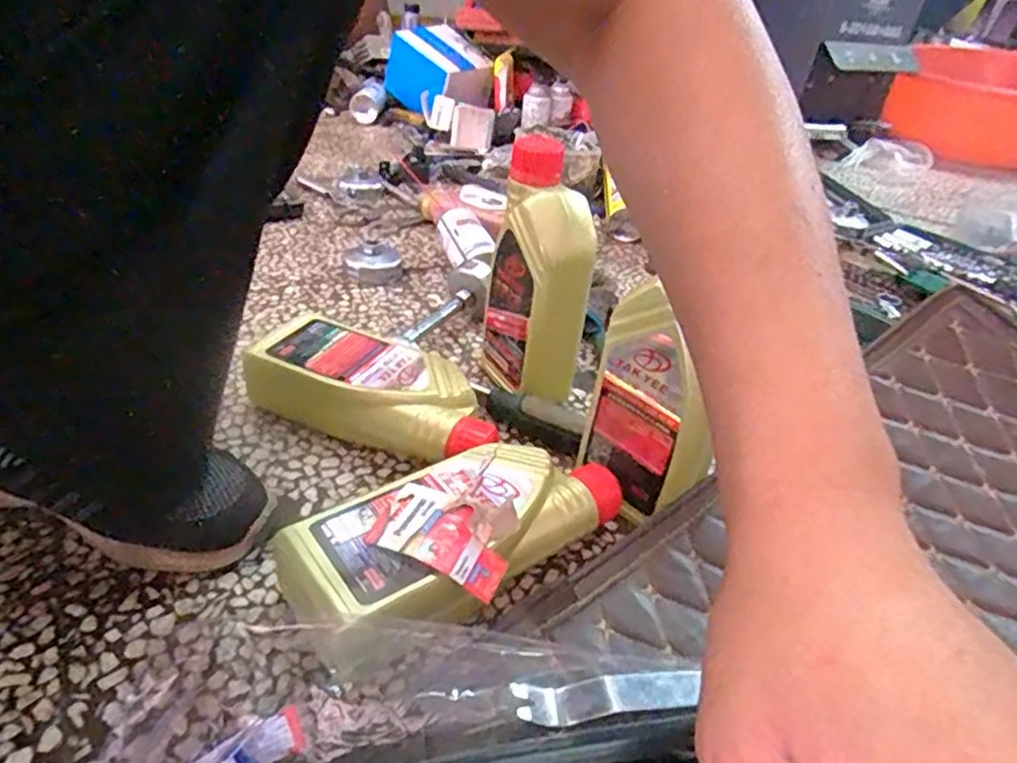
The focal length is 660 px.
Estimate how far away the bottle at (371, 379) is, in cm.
60.7
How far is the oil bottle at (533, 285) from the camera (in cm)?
63.5
